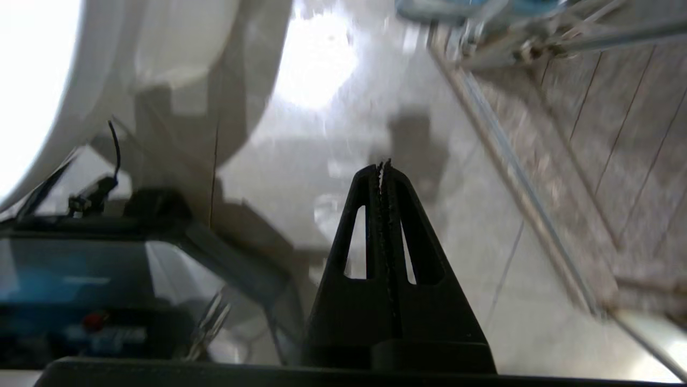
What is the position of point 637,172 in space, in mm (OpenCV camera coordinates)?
(523, -39, 602)

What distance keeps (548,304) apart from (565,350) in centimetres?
12.8

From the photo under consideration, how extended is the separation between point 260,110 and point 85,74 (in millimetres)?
394

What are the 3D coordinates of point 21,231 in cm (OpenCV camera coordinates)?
(-44.5, 5.2, 47.1)

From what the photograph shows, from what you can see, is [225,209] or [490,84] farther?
[225,209]

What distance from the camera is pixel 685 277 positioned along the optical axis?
0.65 meters

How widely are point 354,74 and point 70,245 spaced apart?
1.600ft

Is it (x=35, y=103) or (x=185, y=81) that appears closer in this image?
(x=35, y=103)

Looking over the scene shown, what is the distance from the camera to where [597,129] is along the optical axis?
0.58m

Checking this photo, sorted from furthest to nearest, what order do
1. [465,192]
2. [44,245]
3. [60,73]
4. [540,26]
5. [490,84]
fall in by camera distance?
[465,192] > [490,84] > [44,245] > [540,26] > [60,73]

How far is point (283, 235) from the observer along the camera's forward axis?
2.227 ft

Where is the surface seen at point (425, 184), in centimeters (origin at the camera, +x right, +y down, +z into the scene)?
(15.2, -1.9, 64.4)

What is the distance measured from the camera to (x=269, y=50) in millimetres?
582

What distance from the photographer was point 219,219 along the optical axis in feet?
2.21

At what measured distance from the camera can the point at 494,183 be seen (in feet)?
2.09

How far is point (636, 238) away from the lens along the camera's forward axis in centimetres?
63.2

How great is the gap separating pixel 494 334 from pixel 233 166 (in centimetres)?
63.8

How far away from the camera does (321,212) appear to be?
0.67 metres

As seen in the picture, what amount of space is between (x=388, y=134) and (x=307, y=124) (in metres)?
0.15

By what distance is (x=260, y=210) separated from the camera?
2.187 ft

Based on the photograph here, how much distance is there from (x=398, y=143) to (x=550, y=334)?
1.712 feet

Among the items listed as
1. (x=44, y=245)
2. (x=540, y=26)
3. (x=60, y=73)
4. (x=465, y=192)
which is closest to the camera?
(x=60, y=73)

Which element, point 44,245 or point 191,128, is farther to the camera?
point 191,128
